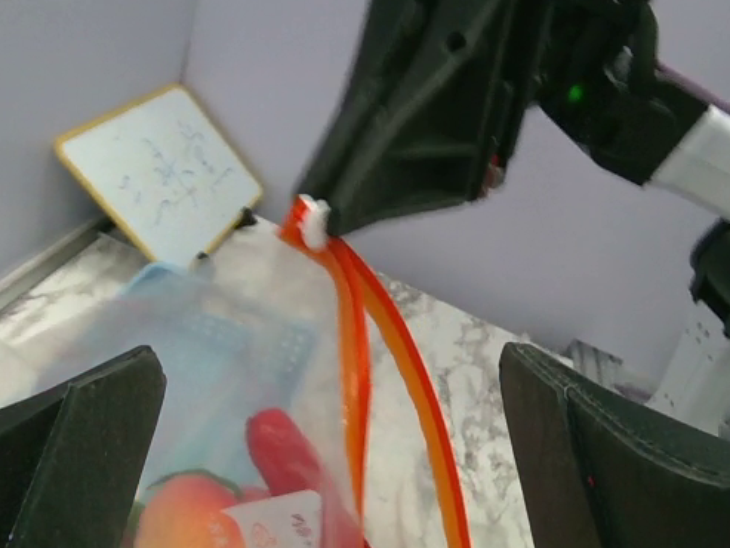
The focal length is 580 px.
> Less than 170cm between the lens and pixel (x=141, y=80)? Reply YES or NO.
YES
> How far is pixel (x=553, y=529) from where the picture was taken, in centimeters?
11cm
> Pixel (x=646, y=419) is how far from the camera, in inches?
4in
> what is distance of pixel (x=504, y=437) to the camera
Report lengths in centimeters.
74cm
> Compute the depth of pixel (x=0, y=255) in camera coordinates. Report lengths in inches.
25in
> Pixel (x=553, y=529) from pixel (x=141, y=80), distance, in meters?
0.81m
